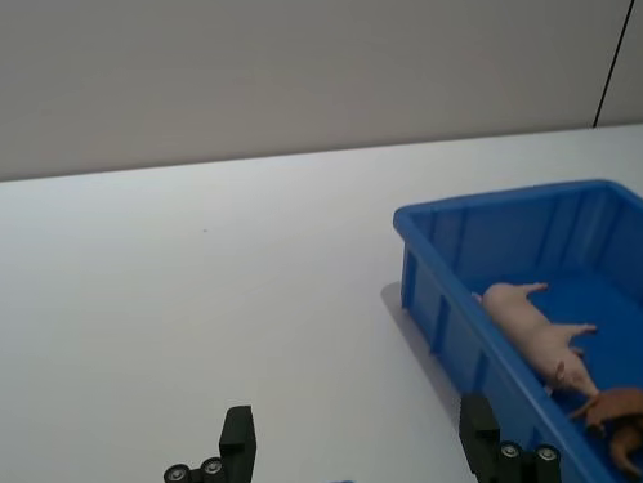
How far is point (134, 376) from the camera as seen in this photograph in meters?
0.30

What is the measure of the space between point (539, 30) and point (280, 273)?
1.386ft

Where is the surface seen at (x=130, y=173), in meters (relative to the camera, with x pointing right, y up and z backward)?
(-0.188, 0.067, -0.504)

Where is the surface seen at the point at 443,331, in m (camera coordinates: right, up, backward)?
(0.072, -0.053, -0.299)

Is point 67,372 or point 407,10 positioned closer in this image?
point 67,372

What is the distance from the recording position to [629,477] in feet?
0.78

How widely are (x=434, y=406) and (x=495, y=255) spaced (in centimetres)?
13.0

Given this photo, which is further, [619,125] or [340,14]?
[619,125]

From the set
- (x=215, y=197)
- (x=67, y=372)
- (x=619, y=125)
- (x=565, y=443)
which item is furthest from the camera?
(x=619, y=125)

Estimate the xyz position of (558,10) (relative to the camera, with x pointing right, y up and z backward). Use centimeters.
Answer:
(26.4, 25.6, -55.8)

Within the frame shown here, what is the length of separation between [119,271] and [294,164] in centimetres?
22.2

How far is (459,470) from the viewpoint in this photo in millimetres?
256

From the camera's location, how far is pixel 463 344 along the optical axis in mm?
278

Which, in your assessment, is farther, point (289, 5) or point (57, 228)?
point (289, 5)

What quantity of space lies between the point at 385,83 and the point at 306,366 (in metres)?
0.36

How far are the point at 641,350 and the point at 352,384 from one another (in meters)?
0.19

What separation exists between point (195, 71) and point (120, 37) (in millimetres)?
72

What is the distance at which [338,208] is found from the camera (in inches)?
18.22

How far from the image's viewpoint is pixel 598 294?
364 mm

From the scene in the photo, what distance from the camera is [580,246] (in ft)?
1.26

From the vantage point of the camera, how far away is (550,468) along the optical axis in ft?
0.48

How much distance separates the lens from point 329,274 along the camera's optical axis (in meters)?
0.38

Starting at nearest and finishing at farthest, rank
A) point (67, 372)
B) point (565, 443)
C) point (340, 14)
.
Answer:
point (565, 443) → point (67, 372) → point (340, 14)
